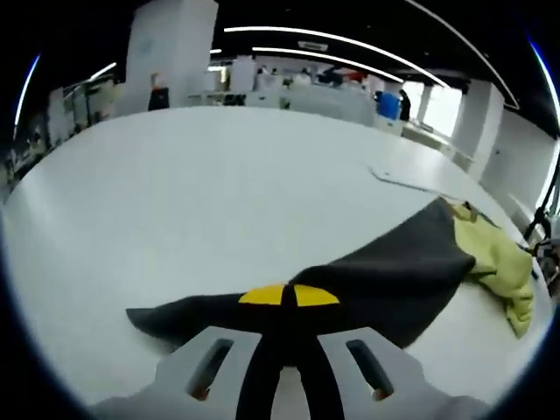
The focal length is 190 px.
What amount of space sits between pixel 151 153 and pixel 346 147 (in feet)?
1.428

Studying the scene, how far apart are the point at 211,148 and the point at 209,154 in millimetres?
32

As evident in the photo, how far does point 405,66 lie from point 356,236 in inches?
254.54

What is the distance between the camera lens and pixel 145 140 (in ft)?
1.157

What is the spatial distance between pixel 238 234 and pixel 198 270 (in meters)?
0.051

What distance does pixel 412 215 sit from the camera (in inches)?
8.78

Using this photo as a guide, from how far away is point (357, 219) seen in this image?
0.201 meters

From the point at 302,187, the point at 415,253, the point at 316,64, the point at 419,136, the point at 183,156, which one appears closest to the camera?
the point at 415,253

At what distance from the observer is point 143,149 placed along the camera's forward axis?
0.307 meters

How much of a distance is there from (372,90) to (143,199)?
656.6 cm

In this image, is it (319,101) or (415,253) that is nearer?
(415,253)

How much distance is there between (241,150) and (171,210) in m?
0.189

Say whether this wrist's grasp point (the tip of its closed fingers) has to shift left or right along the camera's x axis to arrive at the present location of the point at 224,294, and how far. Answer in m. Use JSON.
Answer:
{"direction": "left", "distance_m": 0.042}

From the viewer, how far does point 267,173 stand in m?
0.259

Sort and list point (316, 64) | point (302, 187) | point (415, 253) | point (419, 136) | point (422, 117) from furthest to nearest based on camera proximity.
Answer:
point (316, 64) → point (422, 117) → point (419, 136) → point (302, 187) → point (415, 253)

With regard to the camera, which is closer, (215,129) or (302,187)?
(302,187)

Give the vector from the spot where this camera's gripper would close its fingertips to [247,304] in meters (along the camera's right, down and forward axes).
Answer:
(-0.018, -0.001, -0.041)

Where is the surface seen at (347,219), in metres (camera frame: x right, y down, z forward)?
(0.067, 0.015, 0.200)

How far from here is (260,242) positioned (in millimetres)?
159

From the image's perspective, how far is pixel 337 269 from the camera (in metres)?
0.133

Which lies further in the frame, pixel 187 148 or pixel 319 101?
pixel 319 101

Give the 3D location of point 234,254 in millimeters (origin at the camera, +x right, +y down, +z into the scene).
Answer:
(-44, 40, 144)

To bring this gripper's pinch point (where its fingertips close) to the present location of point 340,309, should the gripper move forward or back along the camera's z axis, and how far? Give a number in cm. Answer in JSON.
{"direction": "back", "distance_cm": 4.7}

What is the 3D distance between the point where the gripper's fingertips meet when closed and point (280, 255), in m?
0.027

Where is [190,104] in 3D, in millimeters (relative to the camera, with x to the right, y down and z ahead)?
(-1316, -1361, 1985)

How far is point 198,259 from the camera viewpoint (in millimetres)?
134

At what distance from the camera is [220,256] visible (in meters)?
0.140
